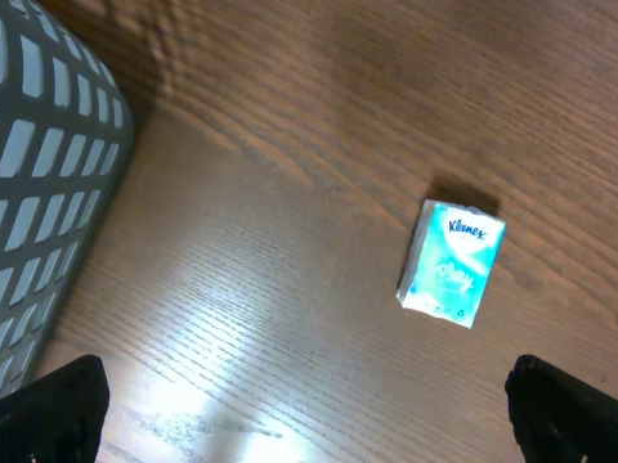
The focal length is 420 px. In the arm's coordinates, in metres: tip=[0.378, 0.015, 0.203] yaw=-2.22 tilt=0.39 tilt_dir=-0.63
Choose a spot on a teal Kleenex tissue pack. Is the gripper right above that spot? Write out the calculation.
Teal Kleenex tissue pack: at (452, 263)
Where the gripper would land: (304, 258)
Gap right in the image ≈ 0.096 m
Gap up in the image ≈ 0.003 m
Image right, in the arm's axes = (cos(yaw), sin(yaw)) = (cos(-2.22), sin(-2.22)) = (-0.605, -0.797)
Image up, in the arm's axes = (-sin(yaw), cos(yaw)) = (0.797, -0.605)
Move = gap right × image right + gap up × image up = 0.096 × (-0.605, -0.797) + 0.003 × (0.797, -0.605) = (-0.056, -0.078) m
Target = tip + move = (0.378, 0.015) + (-0.056, -0.078) = (0.322, -0.063) m
Length of the move = √((-0.056)² + (-0.078)²) = 0.096 m
Lined up (within 0.02 m)? 0.096 ≥ 0.02, so no
